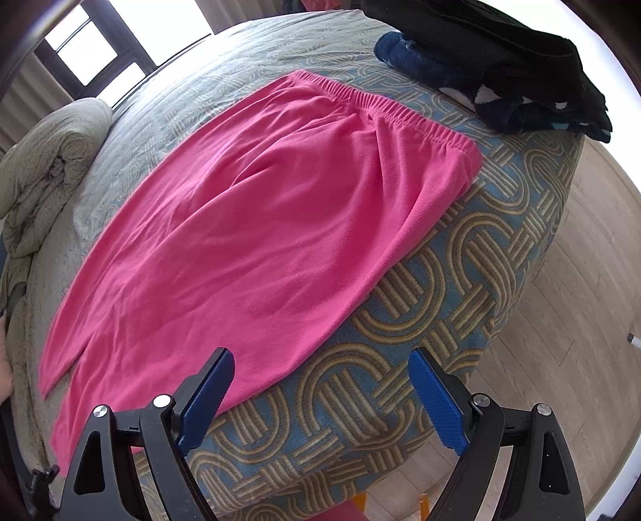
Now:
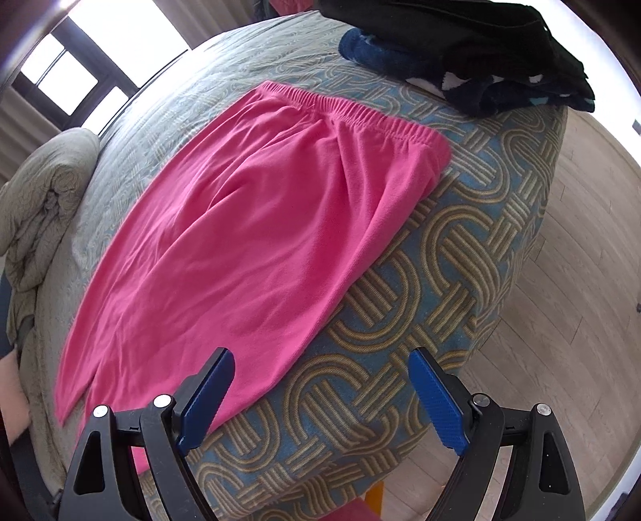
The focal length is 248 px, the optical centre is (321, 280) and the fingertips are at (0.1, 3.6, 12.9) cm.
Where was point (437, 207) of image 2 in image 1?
[464, 211]
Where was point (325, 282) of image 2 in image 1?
[354, 270]
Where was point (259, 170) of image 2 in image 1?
[293, 151]
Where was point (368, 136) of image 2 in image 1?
[408, 134]
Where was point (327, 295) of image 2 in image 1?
[358, 282]
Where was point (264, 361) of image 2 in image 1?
[283, 345]
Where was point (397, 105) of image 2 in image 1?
[429, 111]
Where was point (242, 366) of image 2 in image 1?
[256, 349]
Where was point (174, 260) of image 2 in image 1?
[190, 233]
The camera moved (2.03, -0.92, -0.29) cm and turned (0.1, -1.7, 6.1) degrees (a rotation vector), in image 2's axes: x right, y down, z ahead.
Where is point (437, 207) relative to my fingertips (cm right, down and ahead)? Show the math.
Same point in image 1: (464, 211)
Lens distortion: too large to triangulate
Estimated depth ≈ 14.2 cm
Right of the camera ≈ 7.5 cm
Down from the camera ≈ -4.7 cm
Offset = (right, down, depth) - fingertips = (7.5, -4.7, 14.2) - (0.1, 3.6, 12.9) = (7.4, -8.3, 1.3) cm
Between the fingers? no
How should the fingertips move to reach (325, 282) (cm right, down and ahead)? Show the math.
Same point in image 1: (354, 270)
Lens distortion: small
Corrected for the turn = (354, 270) rotated by (-0.1, 1.7, -6.1) degrees = (360, 267)
Disparity in x = 360 - 325 = 35 px
Pixels from centre = 360 - 321 = 39 px
Depth = (focal length · move right - pixels from centre · move ahead) / disparity = (248 · 2.03 - 39 · (-0.29)) / 35 = (503.44 - (-11.31)) / 35 = 514.75 / 35 = 14.7 cm
Right of the camera = (x - centre x) · depth / focal length = (325 - 321) · 14.7 / 248 = 0.2 cm
Down from the camera = (y - centre y) · depth / focal length = (282 - 280) · 14.7 / 248 = 0.1 cm
Offset = (right, down, depth) - fingertips = (0.2, 0.1, 14.7) - (0.1, 3.6, 12.9) = (0.1, -3.5, 1.8) cm
Between the fingers? no
